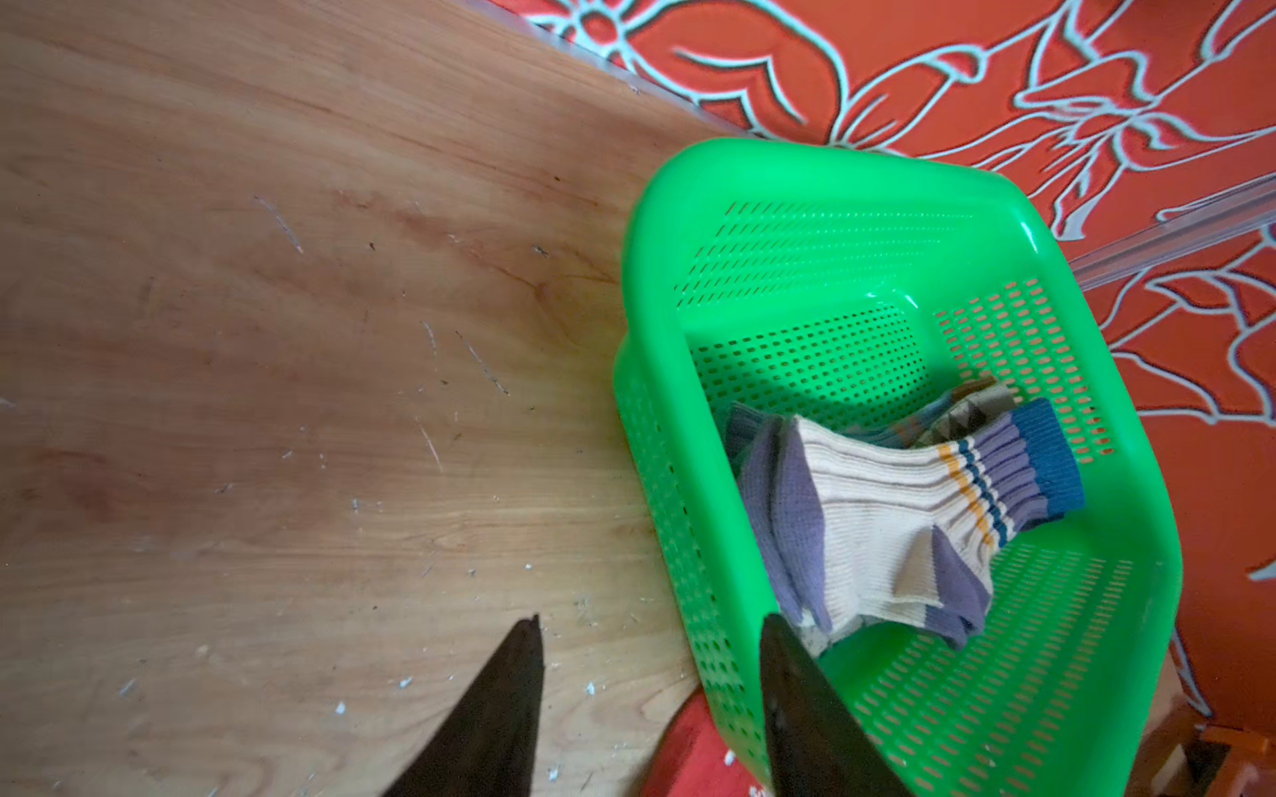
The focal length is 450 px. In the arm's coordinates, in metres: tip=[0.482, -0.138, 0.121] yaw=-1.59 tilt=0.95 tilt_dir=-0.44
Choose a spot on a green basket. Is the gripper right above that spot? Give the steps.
Green basket: pixel (835, 280)
Going straight down, the gripper lands at: (521, 609)
Offset right in the picture ~ 0.183 m
Offset up in the picture ~ 0.180 m
Picture right, in the arm's axes = (cos(yaw), sin(yaw)) = (cos(-1.59), sin(-1.59)) = (-0.019, -1.000)
Picture up, in the arm's axes = (-sin(yaw), cos(yaw)) = (1.000, -0.019)
Move = offset right * picture right + offset up * picture up = 0.183 * (-0.019, -1.000) + 0.180 * (1.000, -0.019) = (0.177, -0.186) m
Target = tip + move = (0.482, -0.138) + (0.177, -0.186) = (0.659, -0.324) m
Distance to move = sqrt(0.177**2 + (-0.186)**2) = 0.257 m
Lined up (within 0.02 m)? 0.257 >= 0.02, so no
